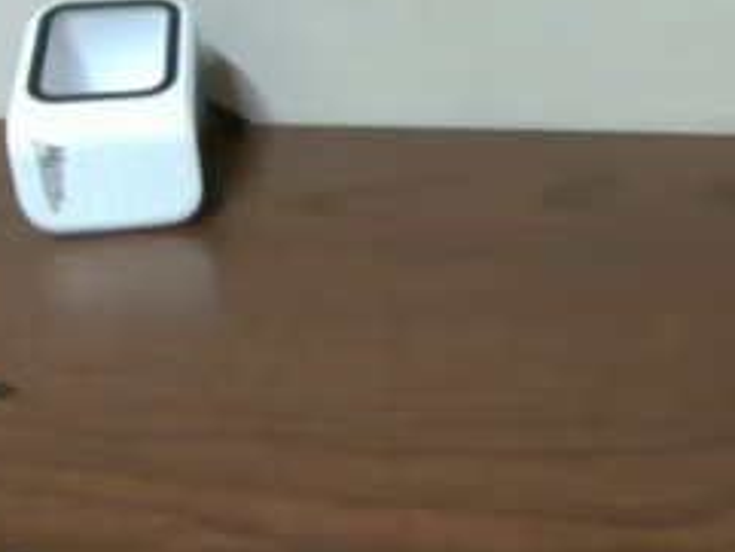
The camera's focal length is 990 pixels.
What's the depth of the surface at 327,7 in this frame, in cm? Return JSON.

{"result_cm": 59}

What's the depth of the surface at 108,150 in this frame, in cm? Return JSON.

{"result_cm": 50}

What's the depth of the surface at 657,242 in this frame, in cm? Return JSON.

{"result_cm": 48}

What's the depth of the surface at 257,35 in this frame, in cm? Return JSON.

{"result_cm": 61}

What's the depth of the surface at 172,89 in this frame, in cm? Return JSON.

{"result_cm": 51}

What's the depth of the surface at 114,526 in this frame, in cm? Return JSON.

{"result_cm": 35}

